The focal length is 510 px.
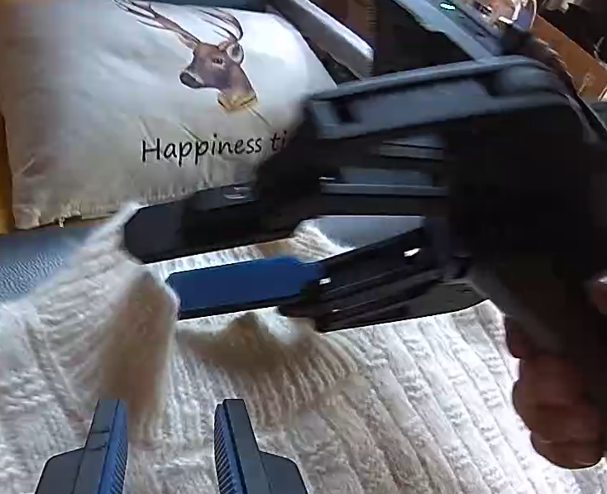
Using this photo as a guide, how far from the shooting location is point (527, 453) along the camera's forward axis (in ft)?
0.798

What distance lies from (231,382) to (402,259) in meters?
0.080

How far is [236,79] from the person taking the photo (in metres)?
0.590

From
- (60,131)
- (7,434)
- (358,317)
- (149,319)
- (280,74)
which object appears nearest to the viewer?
(7,434)

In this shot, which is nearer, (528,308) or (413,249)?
(528,308)

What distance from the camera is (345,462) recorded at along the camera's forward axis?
18.3 centimetres

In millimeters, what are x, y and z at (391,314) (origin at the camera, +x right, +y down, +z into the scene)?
(39, 28, 218)

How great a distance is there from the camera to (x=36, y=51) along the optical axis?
45.7 centimetres

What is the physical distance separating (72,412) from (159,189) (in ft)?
1.320

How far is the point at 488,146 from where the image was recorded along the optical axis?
12.8cm

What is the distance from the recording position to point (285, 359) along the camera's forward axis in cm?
20.4

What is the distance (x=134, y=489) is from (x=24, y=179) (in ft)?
1.244

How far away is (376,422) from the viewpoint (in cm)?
20.3

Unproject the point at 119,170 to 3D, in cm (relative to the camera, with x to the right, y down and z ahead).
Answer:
(-18.0, -7.8, 47.8)

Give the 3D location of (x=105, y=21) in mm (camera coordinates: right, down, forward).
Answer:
(-211, -264, 510)

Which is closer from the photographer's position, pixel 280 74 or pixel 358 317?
pixel 358 317

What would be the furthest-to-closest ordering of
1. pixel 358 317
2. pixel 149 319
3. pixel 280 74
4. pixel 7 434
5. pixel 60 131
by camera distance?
pixel 280 74 > pixel 60 131 > pixel 358 317 > pixel 149 319 > pixel 7 434

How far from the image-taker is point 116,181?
47.8 cm

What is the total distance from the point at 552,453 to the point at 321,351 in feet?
0.351

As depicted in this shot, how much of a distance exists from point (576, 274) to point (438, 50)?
0.086 metres

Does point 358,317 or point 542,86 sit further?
point 358,317

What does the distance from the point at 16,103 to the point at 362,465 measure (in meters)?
0.466

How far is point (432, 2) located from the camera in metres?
0.179
